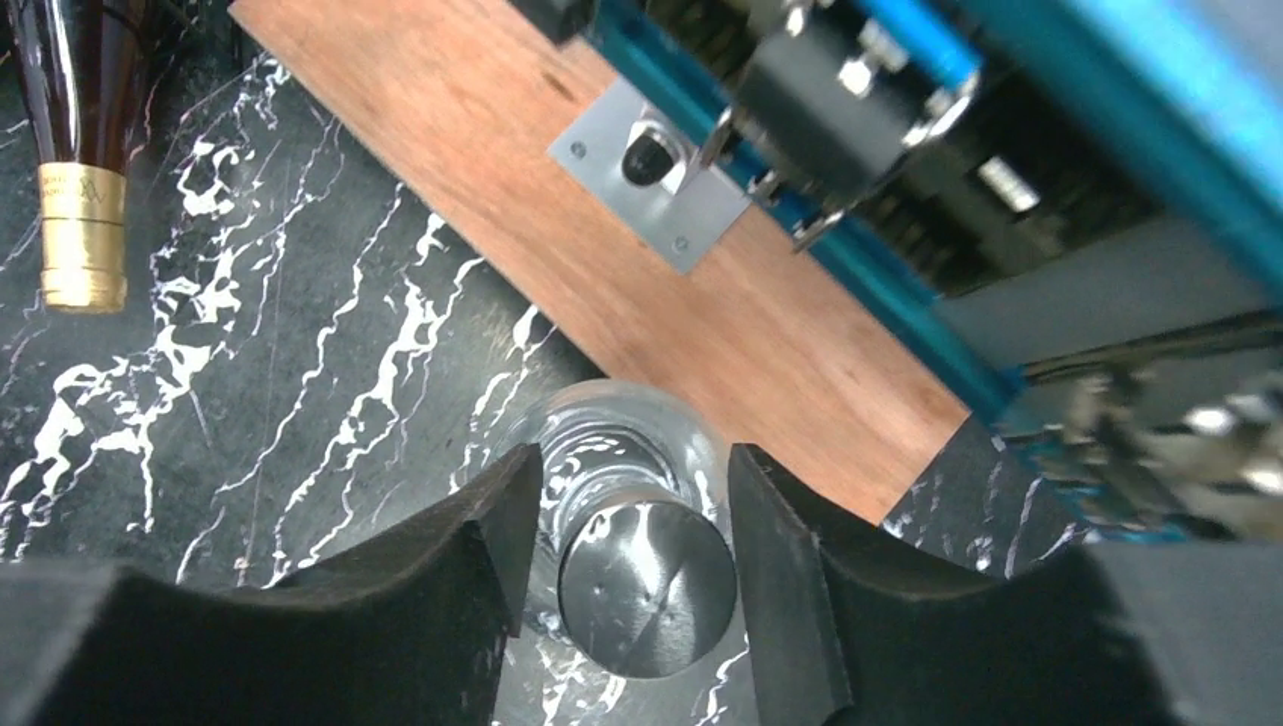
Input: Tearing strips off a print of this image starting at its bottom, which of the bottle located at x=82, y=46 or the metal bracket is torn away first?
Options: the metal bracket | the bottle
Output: the metal bracket
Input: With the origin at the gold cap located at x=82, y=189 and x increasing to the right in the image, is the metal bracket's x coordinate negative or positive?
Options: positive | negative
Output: positive
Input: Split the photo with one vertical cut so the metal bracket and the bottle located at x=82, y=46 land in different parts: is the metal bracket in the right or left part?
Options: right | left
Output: right
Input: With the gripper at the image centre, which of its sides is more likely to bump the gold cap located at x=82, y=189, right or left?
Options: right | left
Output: left
